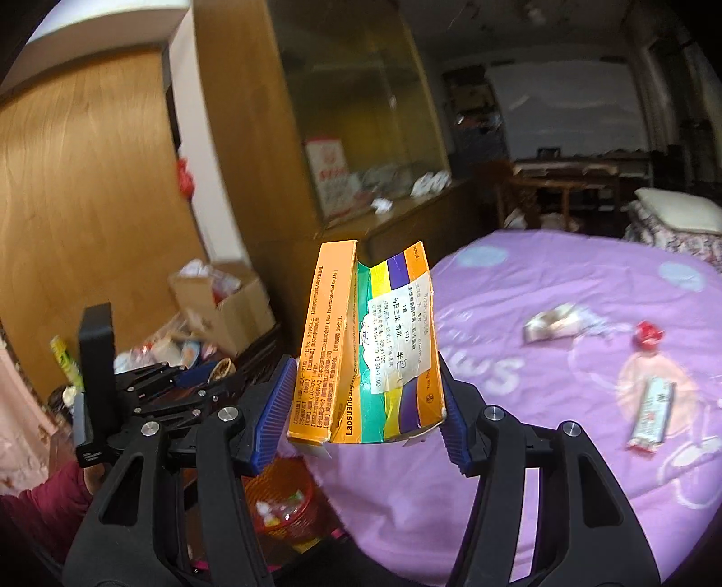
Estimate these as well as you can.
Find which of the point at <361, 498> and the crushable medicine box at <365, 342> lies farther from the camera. the point at <361, 498>
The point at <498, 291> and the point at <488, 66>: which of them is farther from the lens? the point at <488, 66>
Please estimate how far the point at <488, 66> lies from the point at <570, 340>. 367.2 centimetres
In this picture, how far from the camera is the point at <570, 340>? 33.8 centimetres
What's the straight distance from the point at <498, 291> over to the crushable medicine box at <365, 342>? 49.2 centimetres
